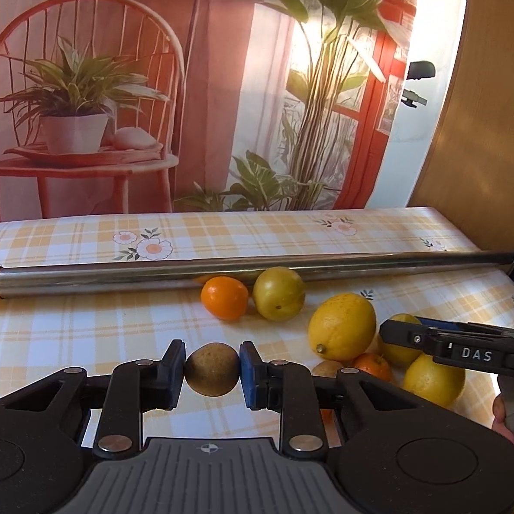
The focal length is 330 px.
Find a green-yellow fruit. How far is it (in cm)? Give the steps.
Location: (279, 288)
Opposite edges: (278, 266), (278, 321)
Size in pixels = 321 - 266 = 55 px
Physical size: about 4.6 cm
Depth = focal length * physical size / size in pixels = 330 * 4.6 / 55 = 27.6 cm
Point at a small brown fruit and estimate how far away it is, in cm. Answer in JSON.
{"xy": [212, 368], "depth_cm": 13.1}
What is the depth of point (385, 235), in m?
0.436
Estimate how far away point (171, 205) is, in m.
0.720
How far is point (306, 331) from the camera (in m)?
0.277
